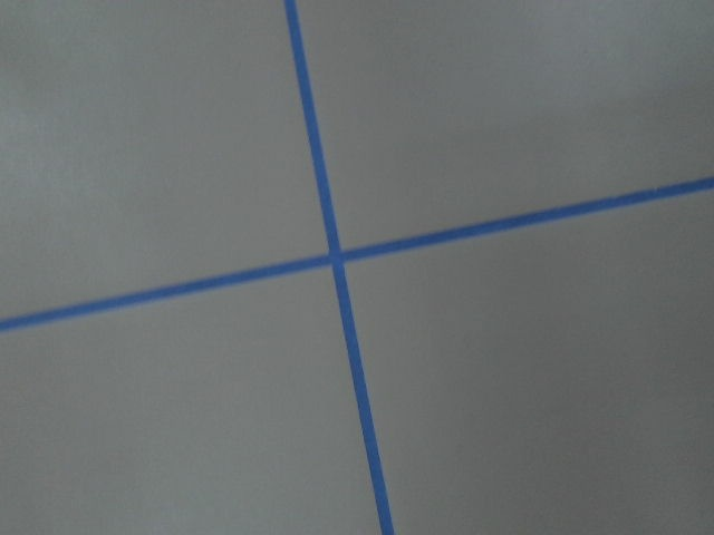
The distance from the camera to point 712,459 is 0.411m.
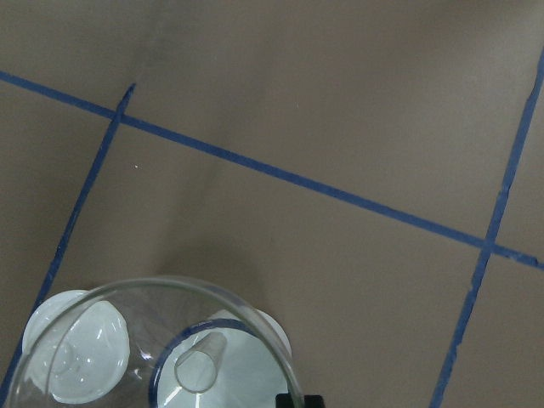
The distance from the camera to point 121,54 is 0.398m.
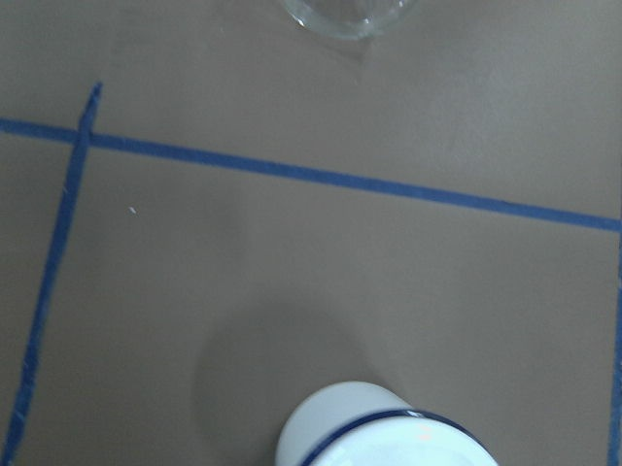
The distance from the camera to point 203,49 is 0.317m.
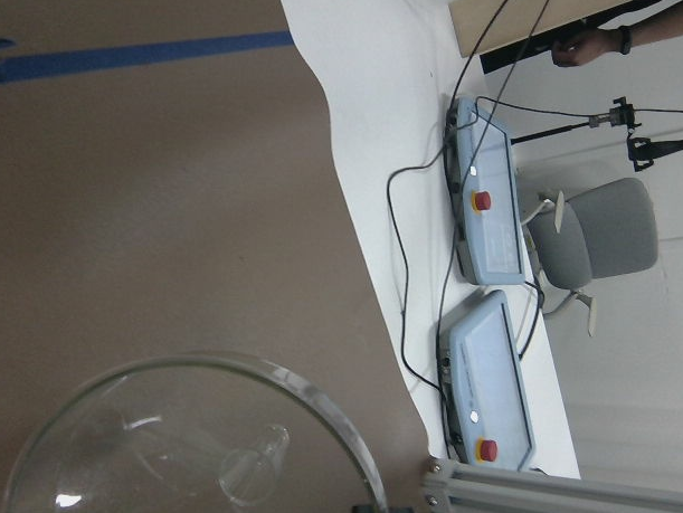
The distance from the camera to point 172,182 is 0.276m.
